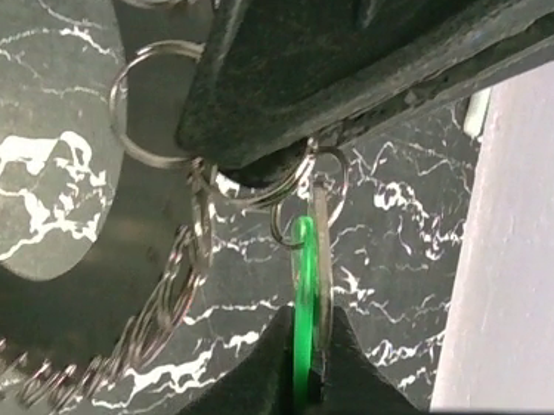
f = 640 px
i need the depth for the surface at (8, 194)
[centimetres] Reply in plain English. Roughly 32 centimeters.
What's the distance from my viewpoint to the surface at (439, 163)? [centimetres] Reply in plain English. 65 centimeters, roughly.
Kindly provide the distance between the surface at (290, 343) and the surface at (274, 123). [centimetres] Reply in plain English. roughly 4 centimeters
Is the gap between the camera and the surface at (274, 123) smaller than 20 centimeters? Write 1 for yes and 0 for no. 1
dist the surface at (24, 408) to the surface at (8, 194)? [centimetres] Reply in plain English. About 11 centimeters, straight-line.
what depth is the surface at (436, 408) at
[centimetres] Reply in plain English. Somewhere near 73 centimeters.
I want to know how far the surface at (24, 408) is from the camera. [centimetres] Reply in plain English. That's 35 centimeters.
